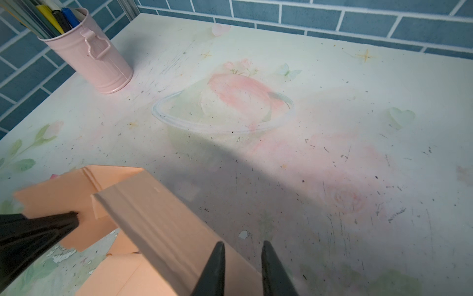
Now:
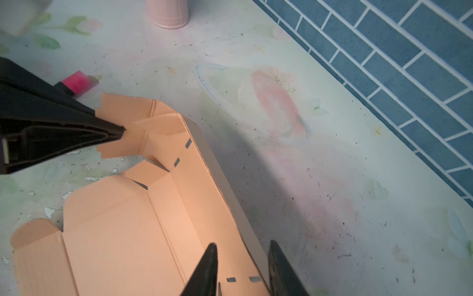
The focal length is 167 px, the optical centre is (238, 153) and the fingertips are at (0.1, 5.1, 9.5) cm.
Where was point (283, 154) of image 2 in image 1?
[272, 140]
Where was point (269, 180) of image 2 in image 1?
[269, 176]
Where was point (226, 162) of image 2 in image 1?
[217, 182]
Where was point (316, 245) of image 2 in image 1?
[355, 220]
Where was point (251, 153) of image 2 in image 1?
[237, 158]
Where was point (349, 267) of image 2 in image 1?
[409, 225]
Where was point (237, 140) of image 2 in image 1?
[219, 153]
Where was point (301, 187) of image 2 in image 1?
[307, 163]
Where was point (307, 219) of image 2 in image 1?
[330, 194]
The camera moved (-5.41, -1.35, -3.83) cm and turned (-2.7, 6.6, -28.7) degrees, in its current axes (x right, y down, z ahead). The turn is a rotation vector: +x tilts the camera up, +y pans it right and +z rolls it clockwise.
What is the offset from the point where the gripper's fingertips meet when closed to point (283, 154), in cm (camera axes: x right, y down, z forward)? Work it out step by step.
Same point in image 1: (272, 140)
Lens distortion: small
Corrected for the turn = (272, 140) rotated by (2.7, -6.6, 28.7) degrees = (257, 146)
Disparity in x = 257 - 283 = -26 px
Pixels from centre = 257 - 238 = 19 px
Depth = (focal length × move right - pixels from centre × move ahead) / disparity = (167 × (-5.41) - 19 × (-3.83)) / (-26) = (-903.47 - (-72.77)) / (-26) = -830.7 / (-26) = 32.0 cm
Right of the camera = (x - centre x) × depth / focal length = (283 - 238) × 32.0 / 167 = 8.6 cm
Down from the camera = (y - centre y) × depth / focal length = (154 - 153) × 32.0 / 167 = 0.2 cm
From the fingertips = (right, down, depth) - fingertips = (8.6, 0.2, 32.0) - (0.1, 5.1, 9.5) = (8.5, -4.9, 22.5) cm
Between the fingers? no
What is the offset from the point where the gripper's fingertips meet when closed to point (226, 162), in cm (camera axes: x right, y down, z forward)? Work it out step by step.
Same point in image 1: (217, 182)
Lens distortion: small
Corrected for the turn = (217, 182) rotated by (2.7, -6.6, 28.7) degrees = (188, 156)
Disparity in x = 188 - 226 = -38 px
Pixels from centre = 188 - 238 = -50 px
Depth = (focal length × move right - pixels from centre × move ahead) / disparity = (167 × (-5.41) - (-50) × (-3.83)) / (-38) = (-903.47 - 191.5) / (-38) = -1094.97 / (-38) = 28.8 cm
Right of the camera = (x - centre x) × depth / focal length = (226 - 238) × 28.8 / 167 = -2.1 cm
Down from the camera = (y - centre y) × depth / focal length = (162 - 153) × 28.8 / 167 = 1.6 cm
From the fingertips = (right, down, depth) - fingertips = (-2.1, 1.6, 28.8) - (0.1, 5.1, 9.5) = (-2.2, -3.5, 19.3) cm
Between the fingers? no
